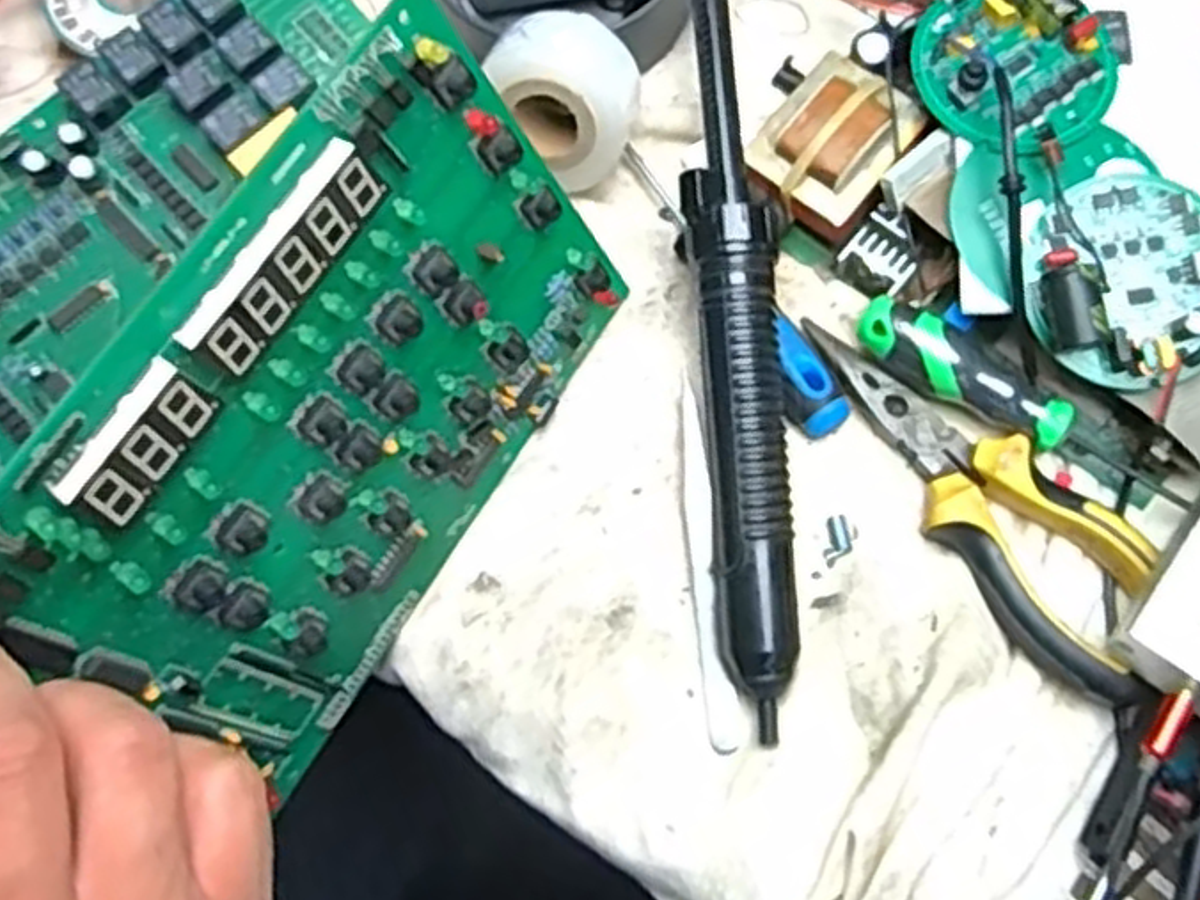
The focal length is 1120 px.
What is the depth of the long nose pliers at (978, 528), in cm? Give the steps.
Opposite edges: (841, 342), (1105, 709)
Actual span parallel to the image plane ≈ 15.4 cm
Apparent span = √((1105 - 841)² + (709 - 342)²) = 452 px
Distance = focal length · actual span / apparent span = 1120 · 15.4 / 452 = 38.2 cm
